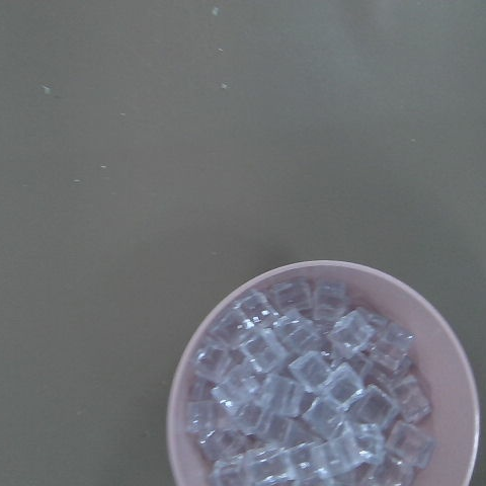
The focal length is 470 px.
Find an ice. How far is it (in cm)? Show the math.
Pixel: (408, 442)
Endpoints: (403, 460), (418, 429)
Size in pixels = √((418 − 403)² + (460 − 429)²) = 34 px
Physical size ≈ 2.5 cm
Depth = focal length × physical size ÷ size in pixels = 470 × 2.5 ÷ 34 = 34.6 cm
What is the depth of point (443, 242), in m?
0.412
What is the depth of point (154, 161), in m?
0.405
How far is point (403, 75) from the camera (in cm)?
42.8
